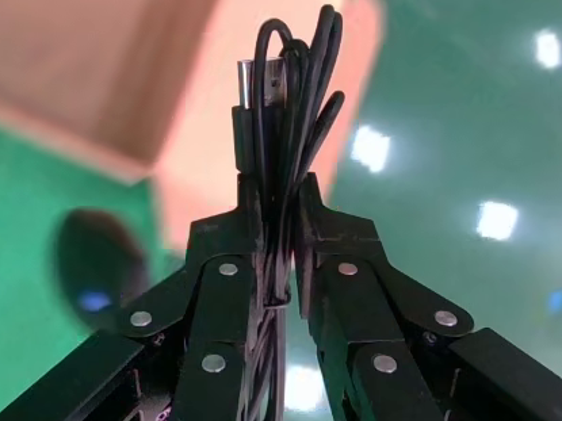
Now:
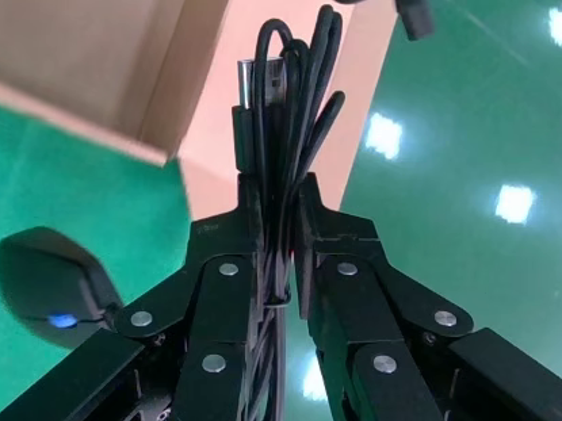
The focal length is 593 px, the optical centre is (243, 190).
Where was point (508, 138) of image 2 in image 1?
[490, 160]
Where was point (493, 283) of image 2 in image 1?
[471, 302]
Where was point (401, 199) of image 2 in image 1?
[381, 217]
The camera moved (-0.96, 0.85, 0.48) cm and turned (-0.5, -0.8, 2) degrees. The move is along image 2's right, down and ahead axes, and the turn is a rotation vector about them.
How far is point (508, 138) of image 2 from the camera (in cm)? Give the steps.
In image 1: (490, 160)
Lens distortion: small
Corrected for the turn = (490, 160) rotated by (0.5, 0.8, -2) degrees = (499, 146)
Disparity in x = 499 − 508 = -9 px, too small to triangulate
Depth by eye ≈ 73.7 cm
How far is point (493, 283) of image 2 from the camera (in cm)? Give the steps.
In image 1: (471, 302)
Lens distortion: small
Corrected for the turn = (471, 302) rotated by (0.5, 0.8, -2) degrees = (484, 289)
Disparity in x = 484 − 493 = -9 px, too small to triangulate
Depth by eye ≈ 75.0 cm
